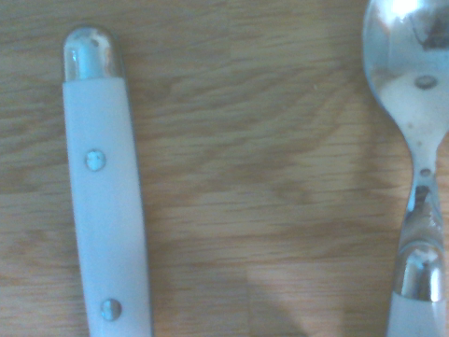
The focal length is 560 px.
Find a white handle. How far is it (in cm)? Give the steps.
Position in the image: (103, 198)
Opposite edges: (71, 187), (138, 179)
Apparent size = √((138 − 71)² + (187 − 179)²) = 67 px
Real size ≈ 1.6 cm
Depth = focal length × real size / apparent size = 560 × 1.6 / 67 = 13.4 cm
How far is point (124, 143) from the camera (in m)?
0.137
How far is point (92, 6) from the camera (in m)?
0.149
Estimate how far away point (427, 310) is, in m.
0.133
